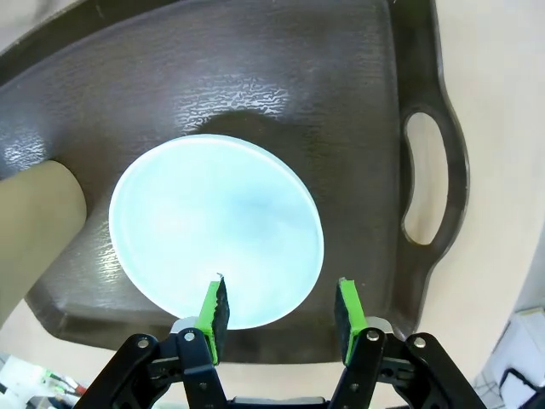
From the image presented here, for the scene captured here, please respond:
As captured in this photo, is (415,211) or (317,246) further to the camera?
(415,211)

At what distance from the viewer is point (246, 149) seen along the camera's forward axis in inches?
5.08

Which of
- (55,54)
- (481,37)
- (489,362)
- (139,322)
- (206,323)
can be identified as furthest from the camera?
(489,362)

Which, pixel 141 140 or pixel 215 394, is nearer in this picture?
pixel 215 394

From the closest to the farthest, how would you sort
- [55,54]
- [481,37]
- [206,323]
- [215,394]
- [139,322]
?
[215,394], [206,323], [481,37], [55,54], [139,322]

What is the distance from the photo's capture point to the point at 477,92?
0.513ft

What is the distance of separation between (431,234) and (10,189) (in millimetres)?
288

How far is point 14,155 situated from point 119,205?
16.3 centimetres

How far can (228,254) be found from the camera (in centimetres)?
16.0

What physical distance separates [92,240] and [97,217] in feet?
0.086

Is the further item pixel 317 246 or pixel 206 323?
pixel 317 246

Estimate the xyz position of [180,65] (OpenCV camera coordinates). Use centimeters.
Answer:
(-5.5, -8.6, 16.5)

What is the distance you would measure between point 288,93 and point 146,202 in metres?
0.098

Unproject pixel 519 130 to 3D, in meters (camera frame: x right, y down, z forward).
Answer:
(0.171, -0.055, 0.162)

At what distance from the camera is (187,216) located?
0.153 metres

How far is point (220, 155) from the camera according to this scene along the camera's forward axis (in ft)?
0.435

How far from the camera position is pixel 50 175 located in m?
0.181

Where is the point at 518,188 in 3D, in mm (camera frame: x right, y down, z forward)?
(183, -16, 181)

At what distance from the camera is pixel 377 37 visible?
149 mm

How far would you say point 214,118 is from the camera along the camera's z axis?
0.584 ft

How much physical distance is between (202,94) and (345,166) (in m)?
0.097

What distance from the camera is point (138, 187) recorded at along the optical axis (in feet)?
0.465

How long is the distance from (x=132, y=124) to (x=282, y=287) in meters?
0.138
